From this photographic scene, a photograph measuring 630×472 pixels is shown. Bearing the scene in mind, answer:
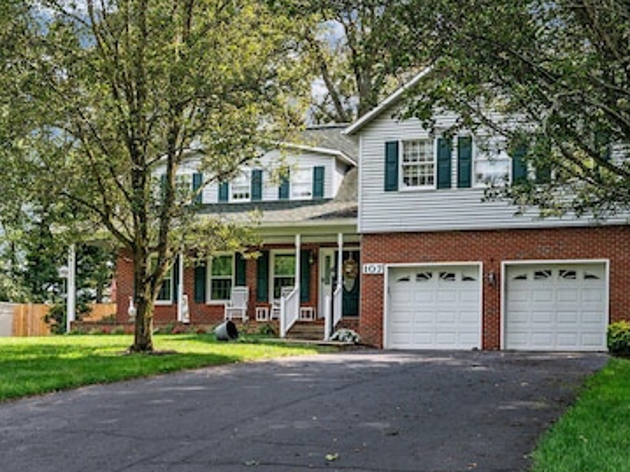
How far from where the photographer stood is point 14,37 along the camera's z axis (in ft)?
44.0

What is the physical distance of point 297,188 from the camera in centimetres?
2396

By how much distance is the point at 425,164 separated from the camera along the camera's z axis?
20.0 m

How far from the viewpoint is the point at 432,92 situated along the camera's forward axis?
853 cm

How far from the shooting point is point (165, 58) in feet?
44.7

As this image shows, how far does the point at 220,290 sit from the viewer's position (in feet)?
80.7

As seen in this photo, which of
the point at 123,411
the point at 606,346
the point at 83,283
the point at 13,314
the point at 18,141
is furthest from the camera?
the point at 83,283

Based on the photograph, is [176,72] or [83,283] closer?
[176,72]

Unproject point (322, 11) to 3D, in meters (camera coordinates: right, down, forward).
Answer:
(0.07, -2.16, 7.93)

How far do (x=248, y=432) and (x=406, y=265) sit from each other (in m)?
13.0

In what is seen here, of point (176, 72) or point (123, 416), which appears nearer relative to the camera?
point (123, 416)

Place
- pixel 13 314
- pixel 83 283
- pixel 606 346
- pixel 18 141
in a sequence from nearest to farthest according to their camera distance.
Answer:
pixel 18 141 → pixel 606 346 → pixel 13 314 → pixel 83 283

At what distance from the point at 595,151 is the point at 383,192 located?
1168 cm

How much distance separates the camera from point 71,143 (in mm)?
14638

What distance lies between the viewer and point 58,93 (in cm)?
1368

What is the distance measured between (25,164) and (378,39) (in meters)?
6.48

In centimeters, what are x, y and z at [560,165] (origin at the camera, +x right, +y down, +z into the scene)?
(305, -87, 997)

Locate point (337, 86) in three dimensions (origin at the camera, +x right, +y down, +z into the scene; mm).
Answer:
(906, -5822, 31981)

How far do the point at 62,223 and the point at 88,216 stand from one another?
526 mm

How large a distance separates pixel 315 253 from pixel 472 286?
5574 mm

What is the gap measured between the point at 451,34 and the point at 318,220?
14.1 m

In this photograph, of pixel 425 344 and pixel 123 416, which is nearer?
pixel 123 416

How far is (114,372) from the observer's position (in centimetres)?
1210
